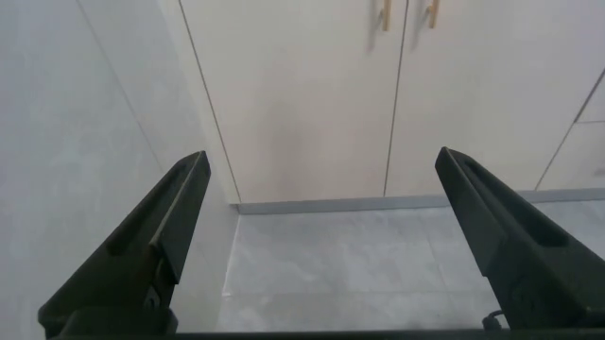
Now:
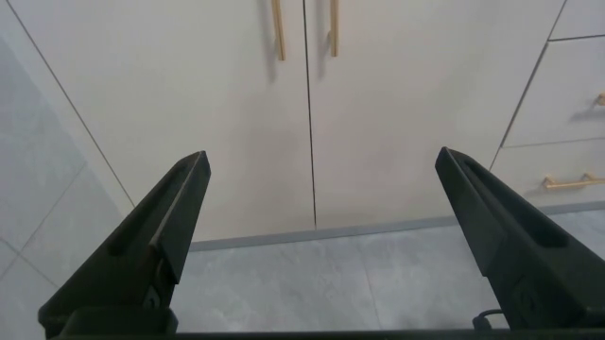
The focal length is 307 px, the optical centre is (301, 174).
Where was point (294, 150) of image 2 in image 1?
[379, 117]
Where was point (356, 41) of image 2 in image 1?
[451, 15]
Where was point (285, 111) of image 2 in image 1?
[378, 79]
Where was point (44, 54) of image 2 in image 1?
[194, 21]
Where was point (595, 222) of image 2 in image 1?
out of view
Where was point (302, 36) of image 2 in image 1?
[405, 10]
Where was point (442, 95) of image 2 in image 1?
[521, 69]
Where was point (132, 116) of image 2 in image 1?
[249, 78]
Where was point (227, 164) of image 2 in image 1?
[318, 127]
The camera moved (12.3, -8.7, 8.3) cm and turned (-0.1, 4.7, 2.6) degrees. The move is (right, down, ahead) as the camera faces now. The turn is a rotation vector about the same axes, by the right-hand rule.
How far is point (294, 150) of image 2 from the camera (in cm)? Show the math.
Same point in image 1: (379, 117)
Lens distortion: small
Corrected for the turn = (379, 117) rotated by (0.1, -4.7, -2.6) degrees = (350, 115)
Shift in x = 350 − 294 = 56 px
Pixels from centre = 350 − 301 = 49 px
Depth = (focal length × move right − pixels from centre × move ahead) / shift = (307 × 12.3 − 49 × 8.3) / 56 = (3776.1 − 406.7) / 56 = 3369.4 / 56 = 60.2 cm
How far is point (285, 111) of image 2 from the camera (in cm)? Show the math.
Same point in image 1: (378, 79)
Lens distortion: small
Corrected for the turn = (378, 79) rotated by (0.1, -4.7, -2.6) degrees = (347, 77)
Shift in x = 347 − 285 = 62 px
Pixels from centre = 347 − 301 = 46 px
Depth = (focal length × move right − pixels from centre × move ahead) / shift = (307 × 12.3 − 46 × 8.3) / 62 = (3776.1 − 381.8) / 62 = 3394.3 / 62 = 54.7 cm
